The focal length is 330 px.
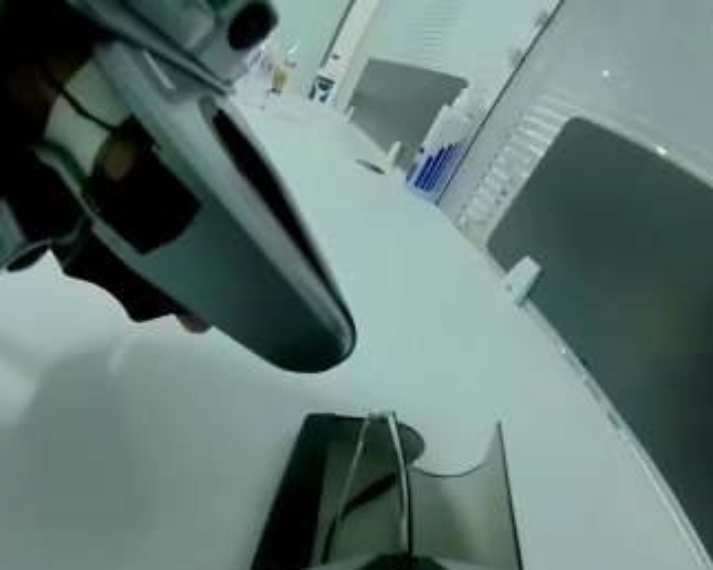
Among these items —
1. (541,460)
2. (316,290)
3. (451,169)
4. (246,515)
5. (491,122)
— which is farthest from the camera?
(451,169)

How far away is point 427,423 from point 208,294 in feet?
0.52

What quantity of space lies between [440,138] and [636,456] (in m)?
0.60

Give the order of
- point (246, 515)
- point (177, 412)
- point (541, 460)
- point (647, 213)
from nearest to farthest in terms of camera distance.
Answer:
1. point (246, 515)
2. point (177, 412)
3. point (541, 460)
4. point (647, 213)

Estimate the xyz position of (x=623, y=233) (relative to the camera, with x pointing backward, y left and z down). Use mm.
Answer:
(-307, -285, -75)

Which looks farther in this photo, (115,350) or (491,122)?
(491,122)

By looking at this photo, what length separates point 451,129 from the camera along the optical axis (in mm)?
620

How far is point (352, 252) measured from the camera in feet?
1.17

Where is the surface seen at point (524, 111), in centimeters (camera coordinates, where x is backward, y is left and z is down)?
(-51.3, -26.1, -30.2)

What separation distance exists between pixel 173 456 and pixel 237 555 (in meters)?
0.05

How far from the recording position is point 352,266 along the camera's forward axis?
1.087 feet

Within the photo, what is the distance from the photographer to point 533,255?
16.42 inches

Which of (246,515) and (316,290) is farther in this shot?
(246,515)

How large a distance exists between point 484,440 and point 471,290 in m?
0.23

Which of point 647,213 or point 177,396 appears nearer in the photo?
point 177,396

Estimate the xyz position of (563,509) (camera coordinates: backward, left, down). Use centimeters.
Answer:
(-15.7, -13.6, 14.1)

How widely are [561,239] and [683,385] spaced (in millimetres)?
225

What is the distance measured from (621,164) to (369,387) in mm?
384

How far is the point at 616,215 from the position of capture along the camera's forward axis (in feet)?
1.05

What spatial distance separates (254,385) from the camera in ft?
0.58

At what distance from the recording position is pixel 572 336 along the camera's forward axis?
336 millimetres

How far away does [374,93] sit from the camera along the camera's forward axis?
3.466 feet

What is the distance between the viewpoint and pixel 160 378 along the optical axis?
16.3cm
